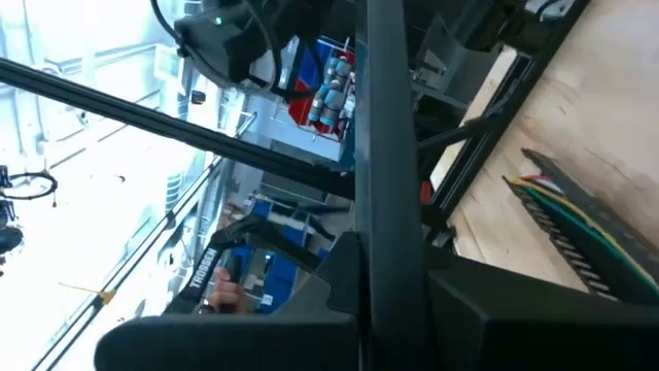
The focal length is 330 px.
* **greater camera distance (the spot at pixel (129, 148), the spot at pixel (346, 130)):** the spot at pixel (129, 148)
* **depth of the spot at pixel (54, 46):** 8.9 ft
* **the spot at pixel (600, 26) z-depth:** 1.4 ft
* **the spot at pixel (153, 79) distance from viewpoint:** 13.4 ft
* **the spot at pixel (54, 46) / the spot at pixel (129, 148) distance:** 4.5 ft
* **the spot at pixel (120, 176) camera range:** 12.6 ft
